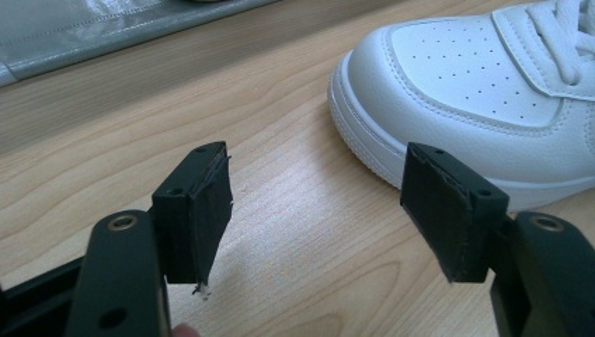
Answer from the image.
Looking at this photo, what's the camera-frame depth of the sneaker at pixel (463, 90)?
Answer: About 142 mm.
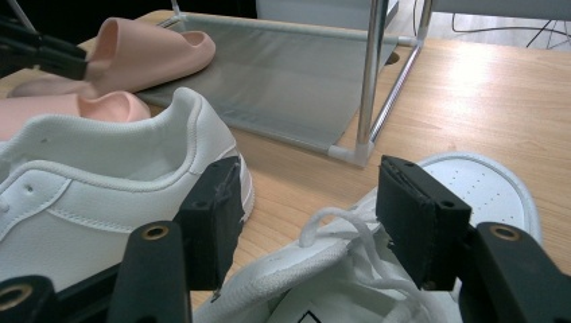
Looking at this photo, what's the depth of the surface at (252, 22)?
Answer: About 541 mm.
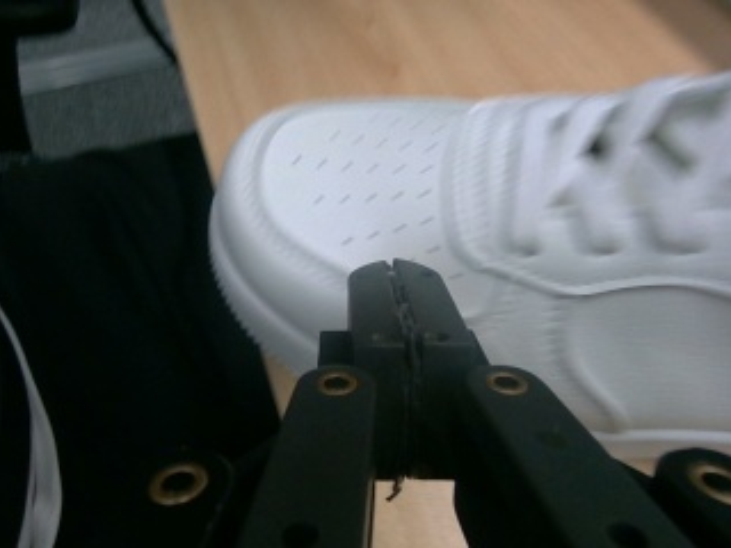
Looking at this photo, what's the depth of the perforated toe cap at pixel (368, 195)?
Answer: About 138 mm.
